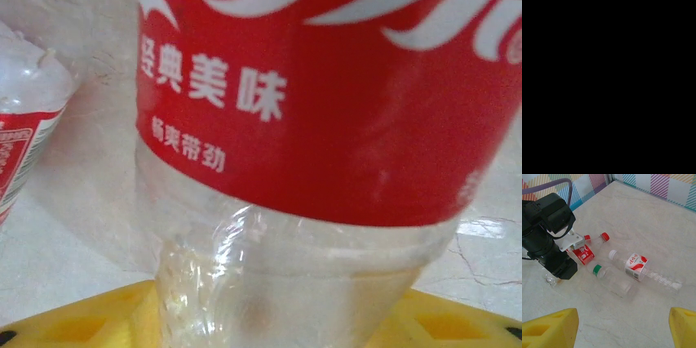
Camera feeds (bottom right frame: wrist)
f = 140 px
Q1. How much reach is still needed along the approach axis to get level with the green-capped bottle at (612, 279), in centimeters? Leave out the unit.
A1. 25.4

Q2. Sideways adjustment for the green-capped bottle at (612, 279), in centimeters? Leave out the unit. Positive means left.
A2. +2.6

